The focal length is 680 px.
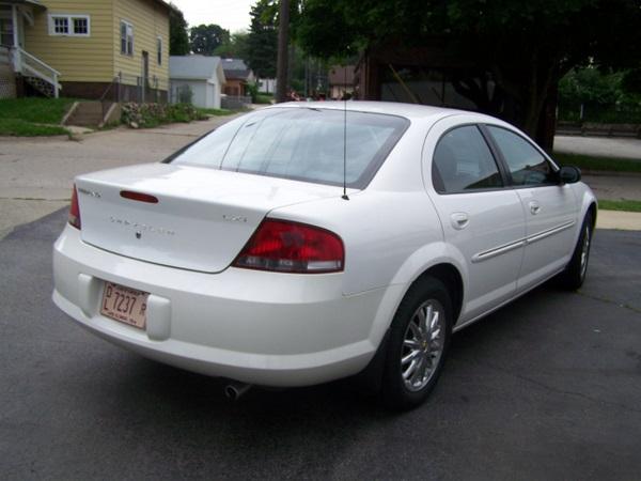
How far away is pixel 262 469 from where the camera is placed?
2980mm

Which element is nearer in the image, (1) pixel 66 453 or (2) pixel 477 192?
(1) pixel 66 453

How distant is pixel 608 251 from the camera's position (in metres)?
7.88

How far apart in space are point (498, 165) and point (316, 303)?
7.06ft

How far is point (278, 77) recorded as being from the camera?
47.5 feet

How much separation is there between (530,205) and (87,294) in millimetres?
2943

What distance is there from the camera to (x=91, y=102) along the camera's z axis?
872 inches

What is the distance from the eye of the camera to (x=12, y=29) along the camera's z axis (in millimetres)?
23969

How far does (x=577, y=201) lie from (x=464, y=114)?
1.79m

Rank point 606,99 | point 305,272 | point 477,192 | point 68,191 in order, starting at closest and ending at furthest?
point 305,272 → point 477,192 → point 68,191 → point 606,99

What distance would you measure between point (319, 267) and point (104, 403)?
4.87 ft

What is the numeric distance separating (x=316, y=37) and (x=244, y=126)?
1834cm

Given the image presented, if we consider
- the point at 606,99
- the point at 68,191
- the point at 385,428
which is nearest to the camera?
the point at 385,428

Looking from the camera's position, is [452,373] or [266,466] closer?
[266,466]

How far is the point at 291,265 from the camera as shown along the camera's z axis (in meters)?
2.90

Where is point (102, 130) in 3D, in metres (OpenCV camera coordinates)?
(-6.58, -3.30, 20.58)

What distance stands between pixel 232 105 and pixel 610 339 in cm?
5206

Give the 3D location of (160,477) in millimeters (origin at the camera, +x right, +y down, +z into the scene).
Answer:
(-677, 1003, 2896)

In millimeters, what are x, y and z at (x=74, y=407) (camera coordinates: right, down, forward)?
(-1260, 856, 3496)

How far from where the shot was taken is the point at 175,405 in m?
3.56

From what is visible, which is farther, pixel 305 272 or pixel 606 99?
pixel 606 99

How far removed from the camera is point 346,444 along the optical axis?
324 centimetres

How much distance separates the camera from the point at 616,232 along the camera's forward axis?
361 inches
